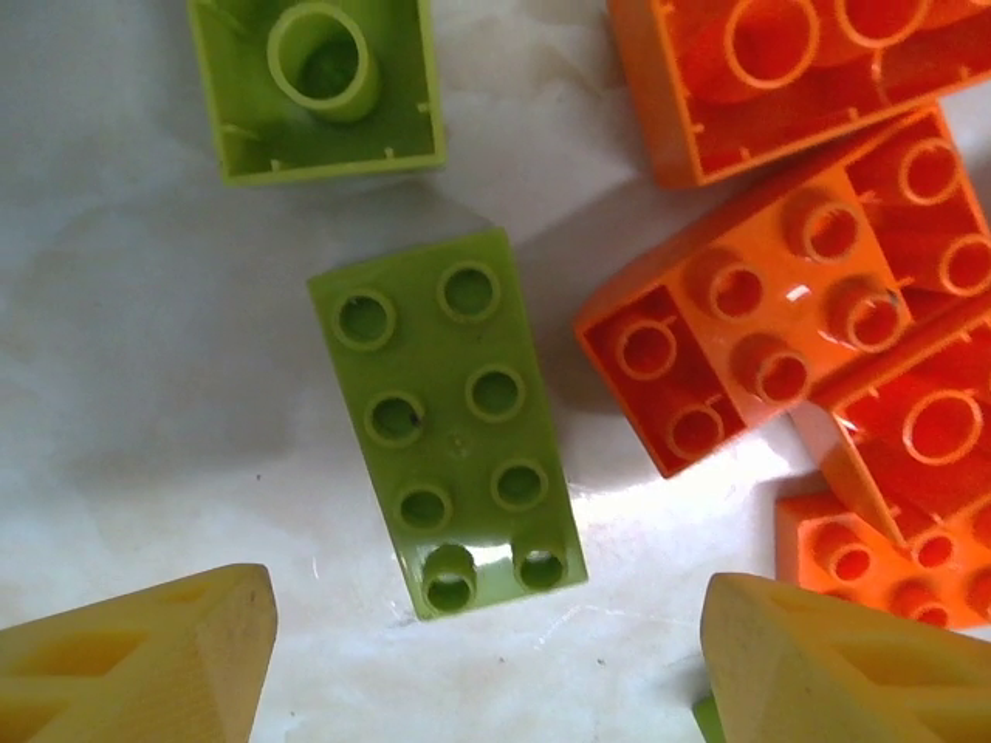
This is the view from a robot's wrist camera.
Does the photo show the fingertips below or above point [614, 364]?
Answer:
below
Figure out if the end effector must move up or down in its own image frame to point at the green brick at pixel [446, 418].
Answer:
up
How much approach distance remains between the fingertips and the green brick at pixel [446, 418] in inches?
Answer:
0.6
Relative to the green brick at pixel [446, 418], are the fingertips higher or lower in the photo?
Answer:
lower
